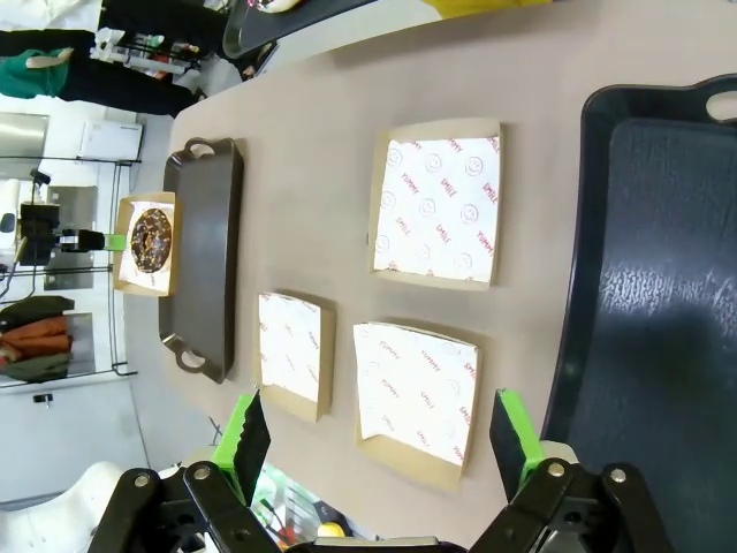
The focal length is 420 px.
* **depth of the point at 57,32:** 1.598 metres.
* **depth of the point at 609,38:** 0.267 metres.
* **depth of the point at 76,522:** 0.528 metres.
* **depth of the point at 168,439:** 3.042 metres.
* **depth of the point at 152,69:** 2.380 metres.
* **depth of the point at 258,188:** 0.581 metres.
